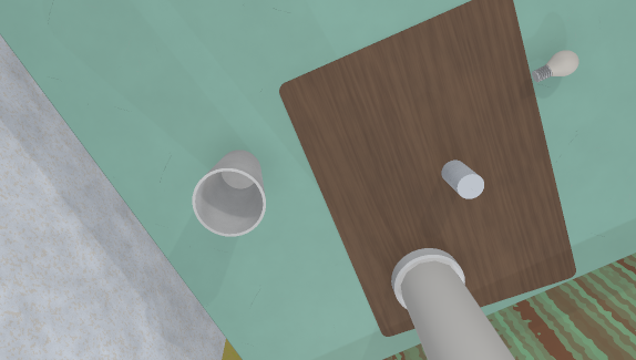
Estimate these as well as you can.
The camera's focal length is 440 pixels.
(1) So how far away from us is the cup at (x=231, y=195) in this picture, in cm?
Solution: 51.6 cm.
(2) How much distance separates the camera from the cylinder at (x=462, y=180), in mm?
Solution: 497 mm.
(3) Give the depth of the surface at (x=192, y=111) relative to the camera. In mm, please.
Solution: 505 mm.
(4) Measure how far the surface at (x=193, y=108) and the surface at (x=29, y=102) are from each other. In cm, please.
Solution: 36.2 cm.
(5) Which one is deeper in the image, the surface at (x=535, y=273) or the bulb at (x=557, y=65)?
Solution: The surface at (x=535, y=273).
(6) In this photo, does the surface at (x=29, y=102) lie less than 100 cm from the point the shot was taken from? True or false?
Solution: True.
